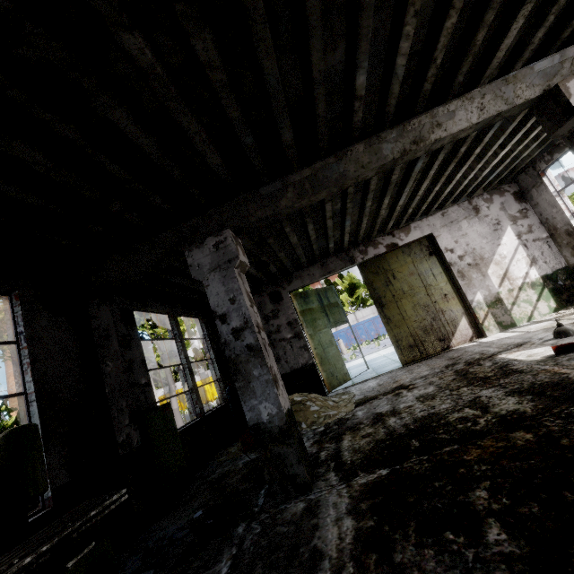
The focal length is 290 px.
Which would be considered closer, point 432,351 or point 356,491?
point 356,491

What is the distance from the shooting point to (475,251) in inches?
384

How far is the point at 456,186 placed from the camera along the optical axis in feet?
28.5

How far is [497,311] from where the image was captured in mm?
9352

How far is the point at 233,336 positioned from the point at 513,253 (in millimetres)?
10024

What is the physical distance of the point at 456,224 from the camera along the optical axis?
10016 millimetres

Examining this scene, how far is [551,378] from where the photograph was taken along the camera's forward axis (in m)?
4.44

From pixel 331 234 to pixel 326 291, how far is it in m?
4.35

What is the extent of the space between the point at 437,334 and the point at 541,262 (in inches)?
157

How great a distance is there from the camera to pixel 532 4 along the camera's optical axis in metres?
3.39

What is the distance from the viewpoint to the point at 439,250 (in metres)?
10.1

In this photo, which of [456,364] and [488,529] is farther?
[456,364]

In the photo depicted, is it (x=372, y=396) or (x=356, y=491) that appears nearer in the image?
(x=356, y=491)

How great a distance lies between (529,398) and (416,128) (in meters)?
4.24

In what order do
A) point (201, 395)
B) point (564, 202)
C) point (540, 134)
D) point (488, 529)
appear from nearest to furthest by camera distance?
point (488, 529), point (540, 134), point (564, 202), point (201, 395)

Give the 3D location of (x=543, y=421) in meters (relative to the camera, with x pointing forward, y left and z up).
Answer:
(3.35, -2.98, -1.57)

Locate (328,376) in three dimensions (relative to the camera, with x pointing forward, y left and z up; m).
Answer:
(10.45, -1.52, -3.25)

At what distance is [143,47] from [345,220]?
6.01m

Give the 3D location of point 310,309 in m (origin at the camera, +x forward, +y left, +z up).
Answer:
(11.28, -0.93, -0.90)

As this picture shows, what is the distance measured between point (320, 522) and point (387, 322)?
7862 mm

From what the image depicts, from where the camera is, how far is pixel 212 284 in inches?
177

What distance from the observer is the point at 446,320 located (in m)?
9.84

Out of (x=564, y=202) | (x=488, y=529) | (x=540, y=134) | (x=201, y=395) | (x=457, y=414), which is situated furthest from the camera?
(x=201, y=395)
